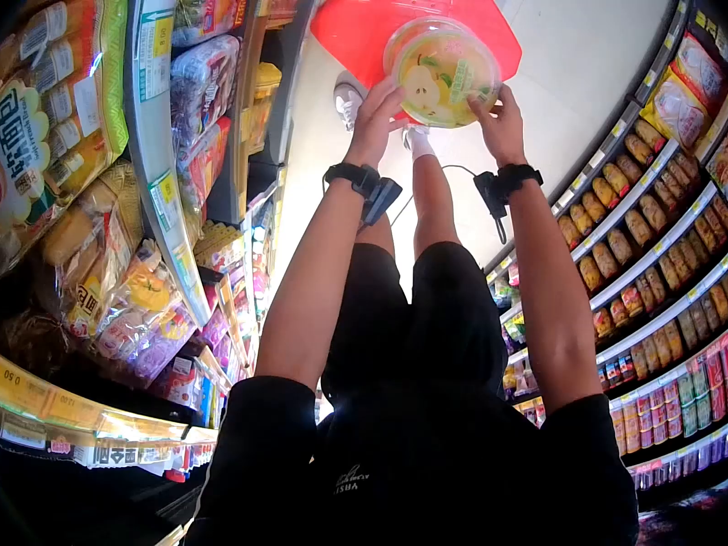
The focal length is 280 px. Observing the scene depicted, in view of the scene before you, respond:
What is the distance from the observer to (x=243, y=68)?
388mm

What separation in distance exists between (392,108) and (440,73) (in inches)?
4.58

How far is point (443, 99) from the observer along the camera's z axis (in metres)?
0.354

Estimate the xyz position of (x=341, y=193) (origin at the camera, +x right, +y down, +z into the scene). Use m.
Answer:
(-0.026, -0.090, 0.307)

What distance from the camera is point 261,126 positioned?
763 mm

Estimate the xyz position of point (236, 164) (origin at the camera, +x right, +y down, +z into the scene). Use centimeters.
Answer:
(-30.6, -25.7, 58.5)

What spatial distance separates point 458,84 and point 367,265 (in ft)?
1.486

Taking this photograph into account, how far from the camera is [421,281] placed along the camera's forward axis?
607 mm

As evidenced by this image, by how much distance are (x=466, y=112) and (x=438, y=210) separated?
369 mm

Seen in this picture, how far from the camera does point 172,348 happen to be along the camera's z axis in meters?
0.449

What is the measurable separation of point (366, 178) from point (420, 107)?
0.172m

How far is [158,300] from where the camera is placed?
13.37 inches

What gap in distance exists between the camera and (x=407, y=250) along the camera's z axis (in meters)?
0.733

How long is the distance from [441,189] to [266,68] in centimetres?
61.6

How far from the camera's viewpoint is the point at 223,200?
2.184 ft

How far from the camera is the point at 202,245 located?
739 mm

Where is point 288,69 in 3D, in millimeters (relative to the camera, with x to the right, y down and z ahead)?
(-222, -591, 636)

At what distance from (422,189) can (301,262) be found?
1.931 ft
